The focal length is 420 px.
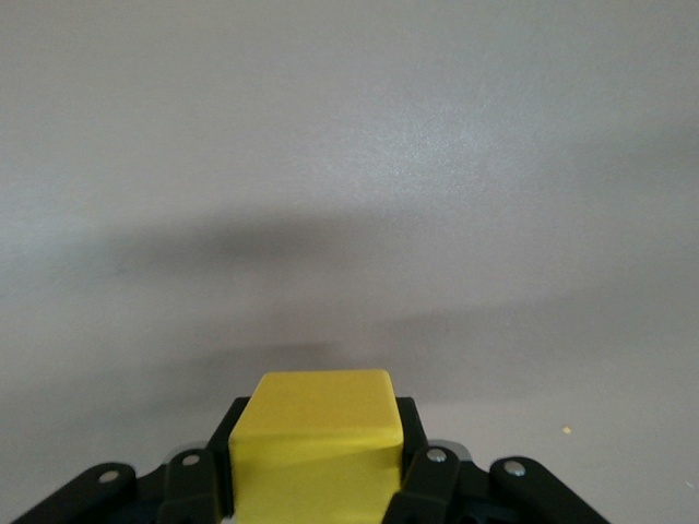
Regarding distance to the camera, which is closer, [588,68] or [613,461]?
[588,68]

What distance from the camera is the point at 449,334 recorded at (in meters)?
0.228

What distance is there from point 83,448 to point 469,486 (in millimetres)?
227

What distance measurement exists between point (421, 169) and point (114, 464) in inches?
6.88

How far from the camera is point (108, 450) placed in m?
0.236

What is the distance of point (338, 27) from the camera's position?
20.4 cm

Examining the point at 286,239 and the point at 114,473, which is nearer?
the point at 114,473

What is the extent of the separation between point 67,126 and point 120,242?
63 mm

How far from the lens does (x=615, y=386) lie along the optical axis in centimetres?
23.3

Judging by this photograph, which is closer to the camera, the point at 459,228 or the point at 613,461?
the point at 459,228

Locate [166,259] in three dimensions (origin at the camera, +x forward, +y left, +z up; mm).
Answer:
(220, 97, 2)

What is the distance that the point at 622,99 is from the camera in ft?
0.689

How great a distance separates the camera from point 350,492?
0.385 feet

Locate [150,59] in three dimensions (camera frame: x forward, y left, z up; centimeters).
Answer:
(20.5, 9.9, 10.0)

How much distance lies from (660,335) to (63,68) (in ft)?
1.113

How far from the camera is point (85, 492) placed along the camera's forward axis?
0.099 metres

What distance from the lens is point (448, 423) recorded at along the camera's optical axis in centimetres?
23.5

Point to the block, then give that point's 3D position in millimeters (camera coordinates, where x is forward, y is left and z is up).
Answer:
(316, 438), at (116, 10, -48)
